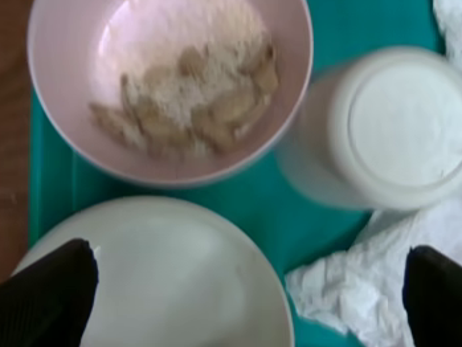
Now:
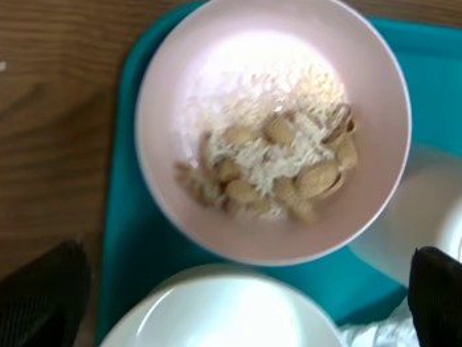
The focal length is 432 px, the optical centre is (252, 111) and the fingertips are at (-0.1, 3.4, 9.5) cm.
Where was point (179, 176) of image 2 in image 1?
[95, 118]
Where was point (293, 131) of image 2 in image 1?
[205, 61]
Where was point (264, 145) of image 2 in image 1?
[179, 78]
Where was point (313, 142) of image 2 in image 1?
[227, 68]
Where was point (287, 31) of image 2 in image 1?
out of view
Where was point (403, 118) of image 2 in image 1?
[305, 32]
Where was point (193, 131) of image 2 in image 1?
[114, 78]
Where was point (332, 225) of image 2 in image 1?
[253, 142]
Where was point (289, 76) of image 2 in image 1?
[205, 15]
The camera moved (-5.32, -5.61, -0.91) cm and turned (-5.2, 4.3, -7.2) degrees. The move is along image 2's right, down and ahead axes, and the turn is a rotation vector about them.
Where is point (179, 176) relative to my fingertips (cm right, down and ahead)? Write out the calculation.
Same point in image 1: (95, 118)
Lens distortion: small
Without the rotation = (95, 118) rotated by (5.2, -4.3, 7.2) degrees = (59, 56)
Disparity in x = 59 − 179 = -120 px
Pixels from centre = 59 − 252 = -193 px
Depth = (focal length × move right − pixels from centre × move ahead) ÷ disparity = (432 × (-5.32) − (-193) × (-0.91)) ÷ (-120) = (-2298.24 − 175.63) ÷ (-120) = -2473.87 ÷ (-120) = 20.6 cm
Right of the camera = (x − centre x) × depth ÷ focal length = (179 − 252) × 20.6 ÷ 432 = -3.5 cm
Down from the camera = (y − centre y) × depth ÷ focal length = (176 − 111) × 20.6 ÷ 432 = 3.1 cm
Offset = (right, down, depth) − fingertips = (-3.5, 3.1, 20.6) − (-0.1, 3.4, 9.5) = (-3.4, -0.3, 11.1) cm
Between the fingers? no
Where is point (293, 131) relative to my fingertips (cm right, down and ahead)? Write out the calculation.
Same point in image 1: (205, 61)
Lens distortion: small
Without the rotation = (205, 61) rotated by (5.2, -4.3, 7.2) degrees = (180, 12)
Disparity in y = 12 − 131 = -119 px
Pixels from centre = 12 − 111 = -99 px
Depth = (focal length × move down − pixels from centre × move ahead) ÷ disparity = (432 × (-5.61) − (-99) × (-0.91)) ÷ (-119) = (-2423.52 − 90.09) ÷ (-119) = -2513.61 ÷ (-119) = 21.1 cm
Right of the camera = (x − centre x) × depth ÷ focal length = (293 − 252) × 21.1 ÷ 432 = 2.0 cm
Down from the camera = (y − centre y) × depth ÷ focal length = (131 − 111) × 21.1 ÷ 432 = 1.0 cm
Offset = (right, down, depth) − fingertips = (2.0, 1.0, 21.1) − (-0.1, 3.4, 9.5) = (2.1, -2.4, 11.6) cm
Between the fingers? no
